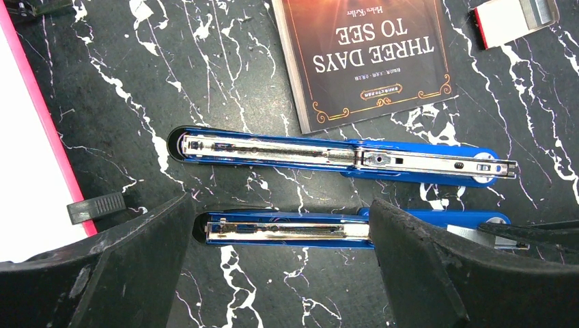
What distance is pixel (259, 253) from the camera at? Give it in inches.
I'd say 9.7 in.
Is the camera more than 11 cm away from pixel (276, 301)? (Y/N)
Y
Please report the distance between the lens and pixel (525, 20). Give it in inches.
It's roughly 10.7 in from the lens.
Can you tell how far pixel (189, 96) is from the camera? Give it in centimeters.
Its depth is about 23.1 cm.
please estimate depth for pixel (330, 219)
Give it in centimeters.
Approximately 22.9 cm.
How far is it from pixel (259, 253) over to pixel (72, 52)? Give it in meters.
Somewhere around 0.211 m.
